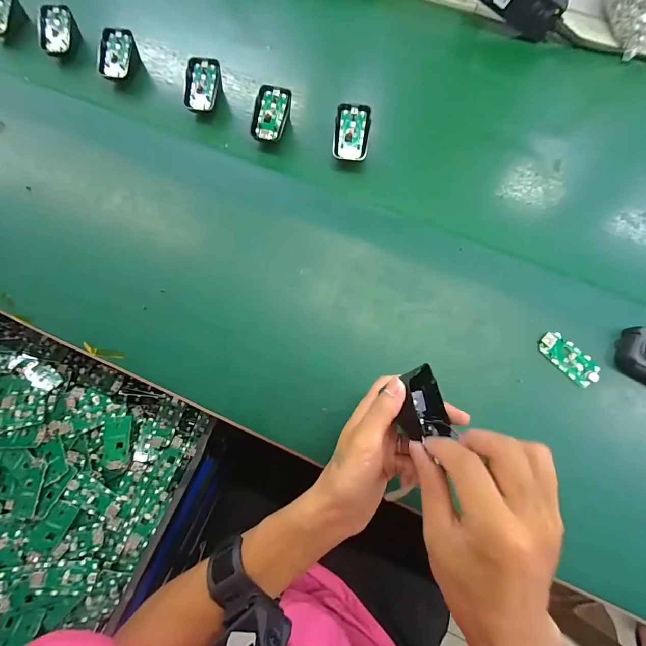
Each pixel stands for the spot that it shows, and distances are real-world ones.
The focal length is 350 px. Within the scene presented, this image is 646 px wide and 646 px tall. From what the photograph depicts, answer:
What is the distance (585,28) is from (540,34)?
0.114 meters

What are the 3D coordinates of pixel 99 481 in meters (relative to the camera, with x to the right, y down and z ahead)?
(-0.268, 0.190, 0.419)

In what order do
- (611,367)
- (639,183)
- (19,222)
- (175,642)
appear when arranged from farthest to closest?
(639,183) → (19,222) → (611,367) → (175,642)

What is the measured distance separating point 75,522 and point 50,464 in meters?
0.075

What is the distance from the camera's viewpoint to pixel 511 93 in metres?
0.639

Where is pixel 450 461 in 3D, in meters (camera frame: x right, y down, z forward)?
(0.079, 0.086, 0.217)

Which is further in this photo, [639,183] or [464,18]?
[639,183]

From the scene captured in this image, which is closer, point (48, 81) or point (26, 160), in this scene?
point (26, 160)

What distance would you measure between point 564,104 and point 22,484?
1015mm

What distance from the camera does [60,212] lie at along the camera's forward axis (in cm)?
42.3

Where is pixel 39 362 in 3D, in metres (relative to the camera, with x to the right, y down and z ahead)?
(-0.386, 0.054, 0.475)

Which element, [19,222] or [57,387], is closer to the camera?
[19,222]

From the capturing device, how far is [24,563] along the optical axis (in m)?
0.385

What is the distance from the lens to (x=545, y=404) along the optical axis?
0.382m

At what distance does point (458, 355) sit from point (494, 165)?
0.564m

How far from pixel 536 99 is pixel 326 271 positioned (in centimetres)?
57.2

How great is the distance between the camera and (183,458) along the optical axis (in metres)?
0.449

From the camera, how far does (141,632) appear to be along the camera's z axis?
10.99 inches

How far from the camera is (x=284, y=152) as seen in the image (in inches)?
18.94

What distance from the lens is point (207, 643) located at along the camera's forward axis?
0.888 feet

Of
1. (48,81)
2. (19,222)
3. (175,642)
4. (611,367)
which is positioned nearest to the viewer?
(175,642)

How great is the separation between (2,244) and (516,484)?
21.59 inches

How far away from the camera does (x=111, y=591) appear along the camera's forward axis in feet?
1.281
